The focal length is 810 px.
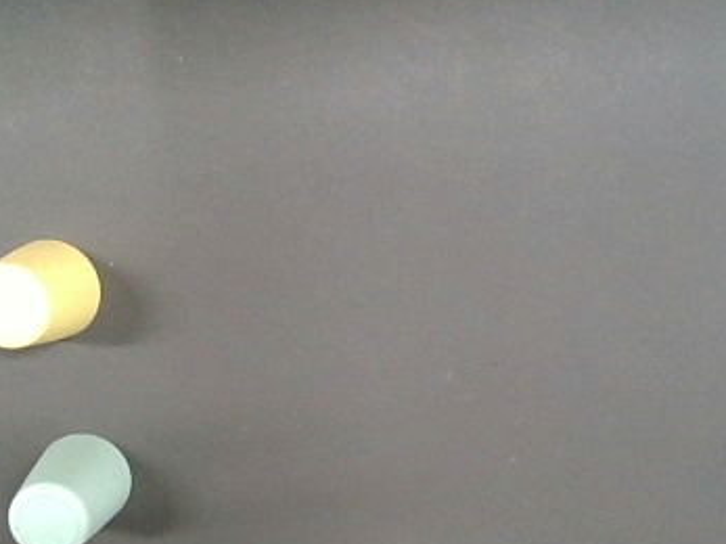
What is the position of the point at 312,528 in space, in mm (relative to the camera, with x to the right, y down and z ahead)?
(-41, 208, 639)

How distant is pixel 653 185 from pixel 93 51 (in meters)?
0.42

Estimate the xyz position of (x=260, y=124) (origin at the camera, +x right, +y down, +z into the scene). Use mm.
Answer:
(-75, -107, 601)

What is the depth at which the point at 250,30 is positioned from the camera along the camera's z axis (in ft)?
1.95

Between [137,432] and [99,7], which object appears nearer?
[99,7]

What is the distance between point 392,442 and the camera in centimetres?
63.4

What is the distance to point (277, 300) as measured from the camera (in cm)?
61.6

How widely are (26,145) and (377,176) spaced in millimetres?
259

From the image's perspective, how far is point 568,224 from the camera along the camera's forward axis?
0.62m

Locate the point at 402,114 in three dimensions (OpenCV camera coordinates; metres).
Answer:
(0.028, -0.114, 0.605)

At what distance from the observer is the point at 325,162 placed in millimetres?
606

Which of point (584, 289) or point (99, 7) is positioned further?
point (584, 289)

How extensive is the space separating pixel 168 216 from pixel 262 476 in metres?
0.21

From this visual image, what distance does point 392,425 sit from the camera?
632 millimetres

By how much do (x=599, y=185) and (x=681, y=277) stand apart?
0.10m

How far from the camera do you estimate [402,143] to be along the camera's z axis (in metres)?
0.61

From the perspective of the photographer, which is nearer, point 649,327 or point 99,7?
point 99,7

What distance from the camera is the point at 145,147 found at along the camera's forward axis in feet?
1.96

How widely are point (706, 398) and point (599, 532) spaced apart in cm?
13.7

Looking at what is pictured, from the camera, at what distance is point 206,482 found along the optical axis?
24.84 inches

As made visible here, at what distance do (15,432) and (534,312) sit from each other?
1.365ft
